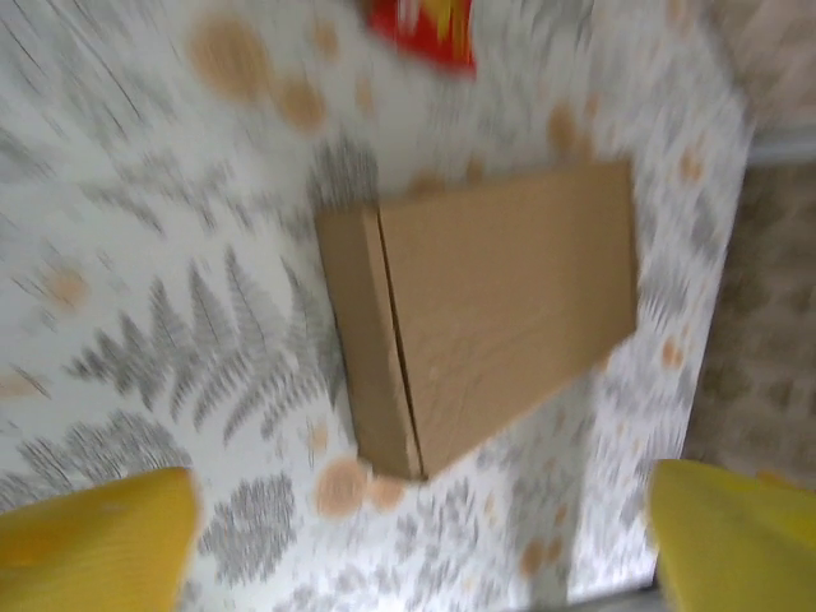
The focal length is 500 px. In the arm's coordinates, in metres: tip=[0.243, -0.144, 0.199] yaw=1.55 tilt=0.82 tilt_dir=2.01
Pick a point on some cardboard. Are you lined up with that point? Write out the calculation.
Cardboard: at (480, 296)
Spot straight below the gripper: (142, 350)
Offset right in the image ≈ 0.171 m
Offset up in the image ≈ 0.015 m
Image right, in the arm's axes = (cos(yaw), sin(yaw)) = (cos(1.55), sin(1.55)) = (0.021, 1.000)
Image up, in the arm's axes = (-sin(yaw), cos(yaw)) = (-1.000, 0.021)
Move = offset right × image right + offset up × image up = 0.171 × (0.021, 1.000) + 0.015 × (-1.000, 0.021) = (-0.011, 0.171) m
Goal = tip + move = (0.243, -0.144) + (-0.011, 0.171) = (0.232, 0.027) m
Length of the move = √((-0.011)² + 0.171²) = 0.171 m
Lined up (within 0.02 m)? 0.171 ≥ 0.02, so no
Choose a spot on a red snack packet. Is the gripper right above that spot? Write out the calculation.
Red snack packet: at (431, 28)
Spot straight below the gripper: (142, 350)
Offset right in the image ≈ 0.167 m
Offset up in the image ≈ 0.178 m
Image right, in the arm's axes = (cos(yaw), sin(yaw)) = (cos(1.55), sin(1.55)) = (0.021, 1.000)
Image up, in the arm's axes = (-sin(yaw), cos(yaw)) = (-1.000, 0.021)
Move = offset right × image right + offset up × image up = 0.167 × (0.021, 1.000) + 0.178 × (-1.000, 0.021) = (-0.174, 0.171) m
Goal = tip + move = (0.243, -0.144) + (-0.174, 0.171) = (0.069, 0.027) m
Length of the move = √((-0.174)² + 0.171²) = 0.244 m
Lined up (within 0.02 m)? 0.244 ≥ 0.02, so no
